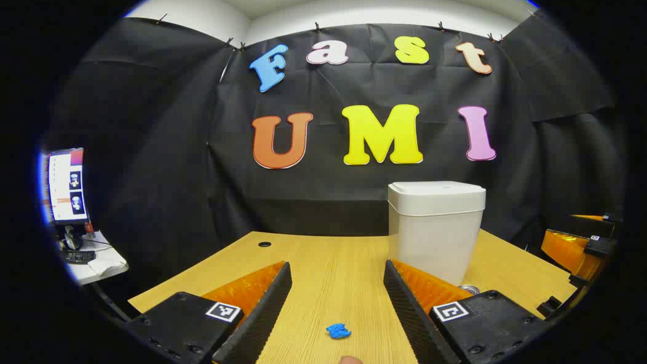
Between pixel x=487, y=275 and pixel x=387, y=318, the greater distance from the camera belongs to pixel x=487, y=275.
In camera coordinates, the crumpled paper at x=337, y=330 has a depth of 21.6 centimetres.
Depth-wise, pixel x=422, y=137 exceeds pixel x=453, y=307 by 64.3 centimetres.
